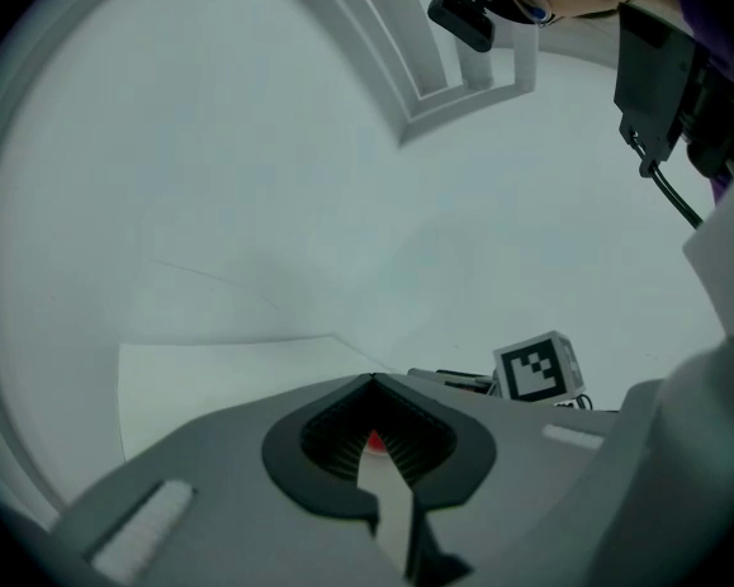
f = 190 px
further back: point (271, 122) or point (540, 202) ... point (540, 202)
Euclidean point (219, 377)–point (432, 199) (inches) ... 29.7
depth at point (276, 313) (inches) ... 20.2
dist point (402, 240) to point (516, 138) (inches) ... 22.3
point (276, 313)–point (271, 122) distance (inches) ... 18.5
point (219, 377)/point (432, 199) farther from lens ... point (432, 199)
